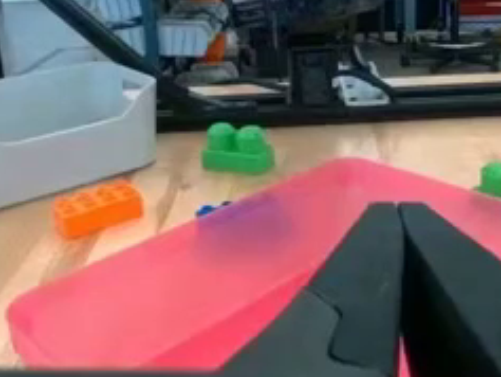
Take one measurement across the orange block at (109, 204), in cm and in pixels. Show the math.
True size ≈ 6.6 cm
Endpoints: (56, 220), (141, 195)
Size in pixels = √((141 − 56)² + (220 − 195)²) = 89 px
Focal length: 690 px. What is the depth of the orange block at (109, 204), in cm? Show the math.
Distance from the camera = focal length × true size ÷ size in pixels = 690 × 6.6 ÷ 89 = 51.2 cm
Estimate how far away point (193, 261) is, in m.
0.391
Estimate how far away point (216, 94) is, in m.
0.862
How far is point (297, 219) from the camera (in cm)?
44.5
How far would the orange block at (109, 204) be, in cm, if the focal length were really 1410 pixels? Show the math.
Distance from the camera = focal length × true size ÷ size in pixels = 1410 × 6.6 ÷ 89 = 104.6 cm
